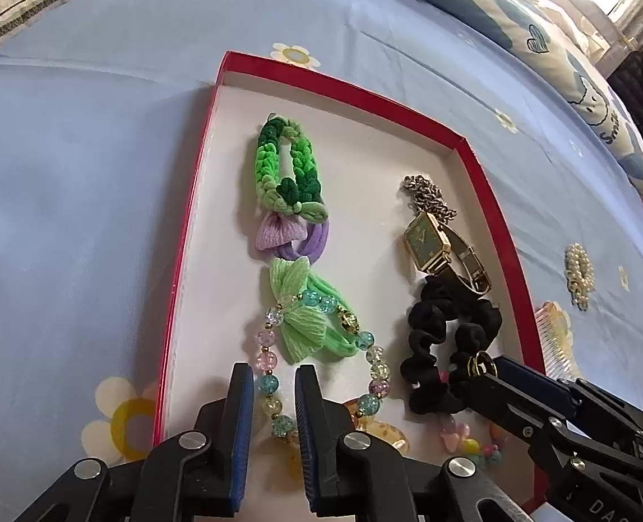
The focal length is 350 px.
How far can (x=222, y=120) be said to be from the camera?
0.643 feet

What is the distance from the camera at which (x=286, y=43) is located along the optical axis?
0.28 m

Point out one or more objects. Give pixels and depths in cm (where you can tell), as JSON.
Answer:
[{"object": "watch", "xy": [429, 242], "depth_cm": 19.3}, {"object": "red-rimmed white tray", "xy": [199, 187]}, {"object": "glass bead bracelet", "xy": [268, 383]}]

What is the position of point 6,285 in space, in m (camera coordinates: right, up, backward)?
(-0.134, -0.007, -0.102)

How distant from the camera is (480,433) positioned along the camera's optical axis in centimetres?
16.7

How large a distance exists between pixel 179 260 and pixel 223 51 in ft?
0.70

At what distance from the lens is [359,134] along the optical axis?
24.5 cm

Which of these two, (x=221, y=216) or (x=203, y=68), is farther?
(x=203, y=68)

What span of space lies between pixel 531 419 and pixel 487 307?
0.264 feet

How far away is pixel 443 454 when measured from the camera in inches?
5.93

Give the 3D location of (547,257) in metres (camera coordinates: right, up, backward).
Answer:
(0.230, 0.008, -0.297)

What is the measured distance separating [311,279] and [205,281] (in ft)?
0.15

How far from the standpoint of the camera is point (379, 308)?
177 mm

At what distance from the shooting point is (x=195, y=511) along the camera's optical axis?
0.186 feet

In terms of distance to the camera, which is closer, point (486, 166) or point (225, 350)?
point (225, 350)

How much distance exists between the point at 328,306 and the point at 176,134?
13.1 centimetres

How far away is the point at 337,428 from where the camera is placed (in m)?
0.09
